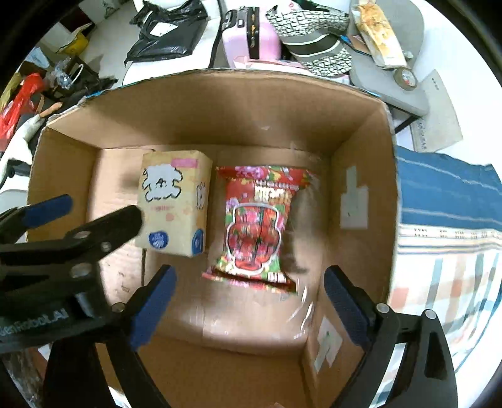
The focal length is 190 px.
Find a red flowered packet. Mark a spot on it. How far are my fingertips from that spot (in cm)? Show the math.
Where the fingertips would meet: pixel (250, 265), depth ≈ 12.9 cm
Red flowered packet: pixel (257, 219), depth ≈ 16.1 cm
Forward = object depth - fingertip depth = 16.1 - 12.9 = 3.2 cm
Right of the fingertips ≈ 0.6 cm
Down from the fingertips ≈ -3.0 cm
Straight-line distance = √(forward² + right² + down²) = √(3.2² + 0.6² + (-3.0)²) = 4.4 cm
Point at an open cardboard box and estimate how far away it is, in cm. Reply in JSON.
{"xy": [364, 195], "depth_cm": 12.0}
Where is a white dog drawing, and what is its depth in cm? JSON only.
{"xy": [162, 180], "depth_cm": 15.6}
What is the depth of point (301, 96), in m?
0.105
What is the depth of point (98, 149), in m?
0.210
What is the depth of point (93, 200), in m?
0.208
